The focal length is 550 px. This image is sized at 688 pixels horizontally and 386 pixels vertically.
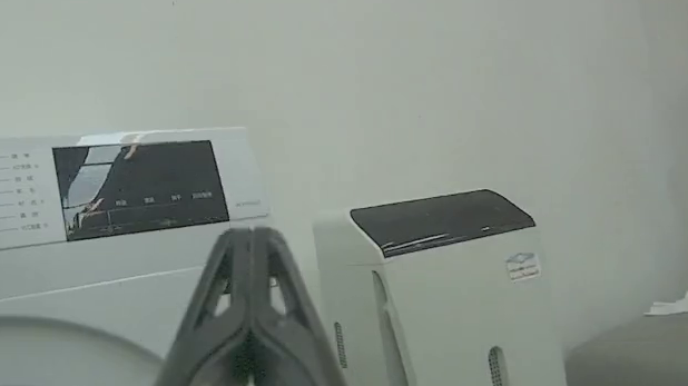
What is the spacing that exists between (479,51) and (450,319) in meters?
0.83

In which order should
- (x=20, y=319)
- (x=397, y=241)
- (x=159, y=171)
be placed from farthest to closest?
1. (x=397, y=241)
2. (x=159, y=171)
3. (x=20, y=319)

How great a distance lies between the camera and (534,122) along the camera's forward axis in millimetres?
1561

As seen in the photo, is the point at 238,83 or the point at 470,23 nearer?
the point at 238,83

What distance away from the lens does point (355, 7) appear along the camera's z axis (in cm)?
127.0

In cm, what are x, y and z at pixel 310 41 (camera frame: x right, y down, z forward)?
(-7.7, -32.8, 119.3)

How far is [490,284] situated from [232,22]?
69.8cm

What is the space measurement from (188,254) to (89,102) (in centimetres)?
58.2

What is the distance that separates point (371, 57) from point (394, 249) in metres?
0.58

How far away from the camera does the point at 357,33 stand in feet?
4.15

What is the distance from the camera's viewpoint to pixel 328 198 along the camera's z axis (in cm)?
117.6

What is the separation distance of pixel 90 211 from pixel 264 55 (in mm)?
762

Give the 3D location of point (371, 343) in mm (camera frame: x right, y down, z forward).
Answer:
(41, 240, 882)

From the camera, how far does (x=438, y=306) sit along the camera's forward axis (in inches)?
34.23

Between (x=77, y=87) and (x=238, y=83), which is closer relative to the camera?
(x=77, y=87)

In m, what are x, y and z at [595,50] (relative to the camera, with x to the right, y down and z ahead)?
(0.730, -0.420, 1.731)

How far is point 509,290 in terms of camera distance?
964mm

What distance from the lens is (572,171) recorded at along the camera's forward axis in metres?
1.63

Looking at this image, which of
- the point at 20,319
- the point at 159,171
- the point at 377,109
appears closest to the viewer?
the point at 20,319

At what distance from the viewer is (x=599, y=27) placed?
1752mm

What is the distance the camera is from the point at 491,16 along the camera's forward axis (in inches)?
59.32

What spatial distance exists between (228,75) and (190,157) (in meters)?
0.63

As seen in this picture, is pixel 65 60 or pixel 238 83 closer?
pixel 65 60
